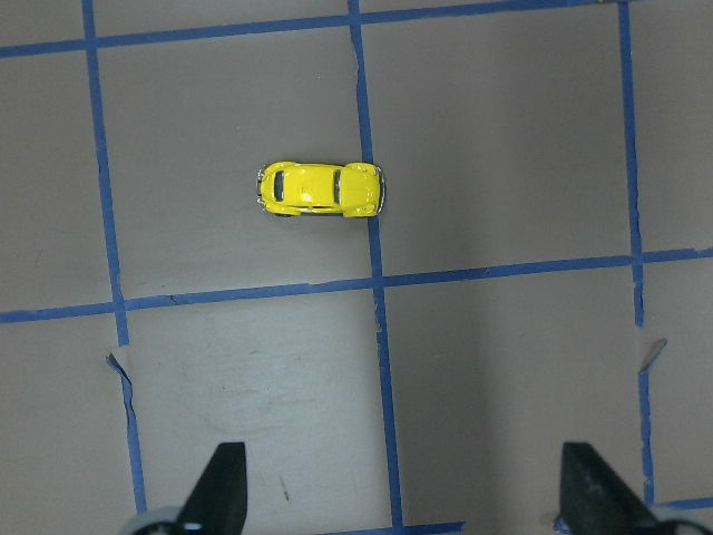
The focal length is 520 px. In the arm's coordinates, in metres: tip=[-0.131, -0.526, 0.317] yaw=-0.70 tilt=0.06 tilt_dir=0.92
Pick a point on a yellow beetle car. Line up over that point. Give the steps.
Yellow beetle car: pixel (293, 188)
Going straight down, the gripper lands at: (374, 315)
Offset right in the image ≈ -0.071 m
Offset up in the image ≈ 0.115 m
Image right, in the arm's axes = (cos(yaw), sin(yaw)) = (cos(-0.70), sin(-0.70)) = (0.765, -0.644)
Image up, in the arm's axes = (-sin(yaw), cos(yaw)) = (0.644, 0.765)
Move = offset right × image right + offset up × image up = -0.071 × (0.765, -0.644) + 0.115 × (0.644, 0.765) = (0.020, 0.134) m
Goal = tip + move = (-0.131, -0.526) + (0.020, 0.134) = (-0.111, -0.392) m
Length of the move = √(0.020² + 0.134²) = 0.135 m
Lined up before moving (within 0.02 m)? 0.135 ≥ 0.02, so no
